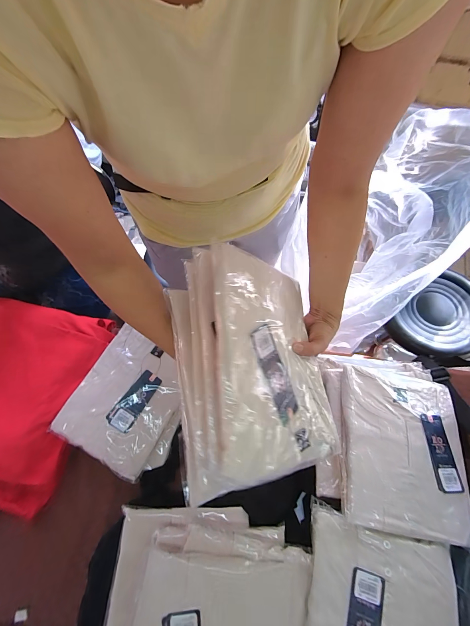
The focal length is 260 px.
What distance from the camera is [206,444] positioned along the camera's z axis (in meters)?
0.28

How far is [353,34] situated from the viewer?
0.666 feet

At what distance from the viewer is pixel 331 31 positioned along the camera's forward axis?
201 mm

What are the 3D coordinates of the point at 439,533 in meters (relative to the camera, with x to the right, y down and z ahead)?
(0.314, 0.339, 0.407)

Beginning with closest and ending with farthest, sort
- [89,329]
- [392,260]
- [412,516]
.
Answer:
[412,516] < [89,329] < [392,260]

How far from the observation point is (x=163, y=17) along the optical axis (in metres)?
0.16

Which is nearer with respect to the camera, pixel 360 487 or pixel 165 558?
pixel 165 558

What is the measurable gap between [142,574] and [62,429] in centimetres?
28.9

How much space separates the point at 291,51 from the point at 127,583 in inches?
25.47

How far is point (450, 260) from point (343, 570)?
55.3 centimetres

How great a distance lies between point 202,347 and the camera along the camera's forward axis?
0.32 m

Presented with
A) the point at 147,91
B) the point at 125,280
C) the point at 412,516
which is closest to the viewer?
the point at 147,91

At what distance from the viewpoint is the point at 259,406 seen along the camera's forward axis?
29.0 cm

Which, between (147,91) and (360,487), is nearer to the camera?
(147,91)

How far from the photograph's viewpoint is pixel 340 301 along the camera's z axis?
0.45 meters

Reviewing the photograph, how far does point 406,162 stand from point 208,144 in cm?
63.4

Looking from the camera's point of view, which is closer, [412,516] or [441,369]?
[412,516]

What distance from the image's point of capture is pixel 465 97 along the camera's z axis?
3.794ft

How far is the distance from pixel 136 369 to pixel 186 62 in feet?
1.70

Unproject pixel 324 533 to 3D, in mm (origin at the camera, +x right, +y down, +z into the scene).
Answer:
(140, 346, 414)

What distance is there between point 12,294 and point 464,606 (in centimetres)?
121.0

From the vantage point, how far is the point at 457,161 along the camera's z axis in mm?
604

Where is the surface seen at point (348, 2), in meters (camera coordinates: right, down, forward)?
(0.079, -0.217, 0.184)
